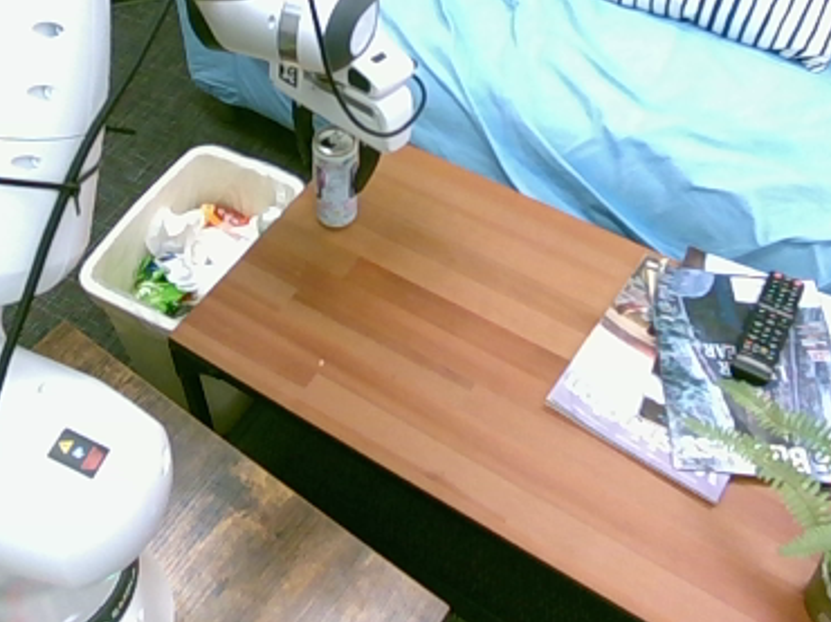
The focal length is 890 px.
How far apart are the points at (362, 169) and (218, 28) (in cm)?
27.9
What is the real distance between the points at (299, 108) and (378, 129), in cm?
14.0
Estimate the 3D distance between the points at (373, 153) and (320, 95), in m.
0.09
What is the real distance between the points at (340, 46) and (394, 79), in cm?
12.5
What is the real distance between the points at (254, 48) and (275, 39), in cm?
2.8
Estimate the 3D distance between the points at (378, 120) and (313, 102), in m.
0.10
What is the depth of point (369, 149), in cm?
104.0
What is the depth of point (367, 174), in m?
1.08
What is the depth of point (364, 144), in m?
1.04
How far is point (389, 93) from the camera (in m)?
0.97
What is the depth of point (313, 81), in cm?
104.1
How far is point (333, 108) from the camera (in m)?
1.04
